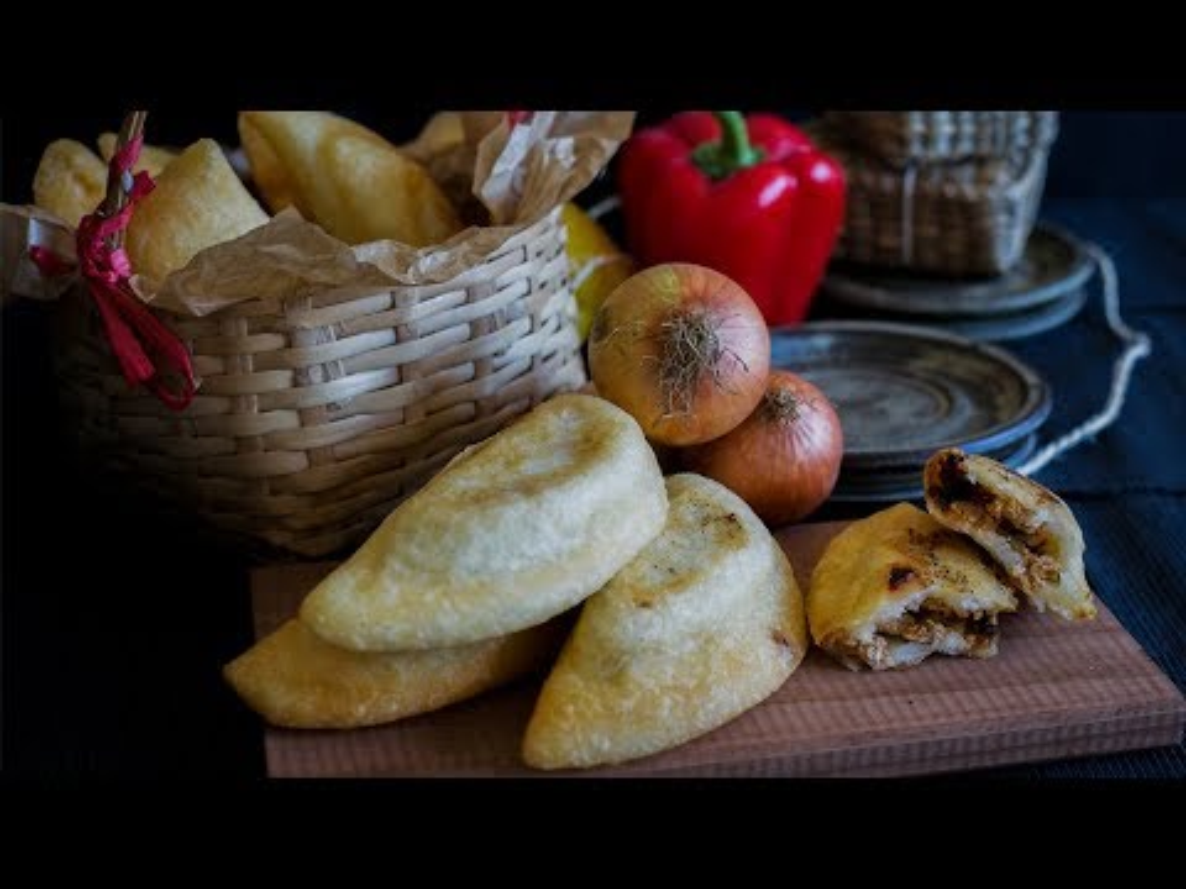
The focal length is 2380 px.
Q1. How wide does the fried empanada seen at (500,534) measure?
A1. 7.0cm

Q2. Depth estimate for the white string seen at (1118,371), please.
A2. 123.9cm

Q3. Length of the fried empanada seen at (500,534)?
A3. 14.2cm

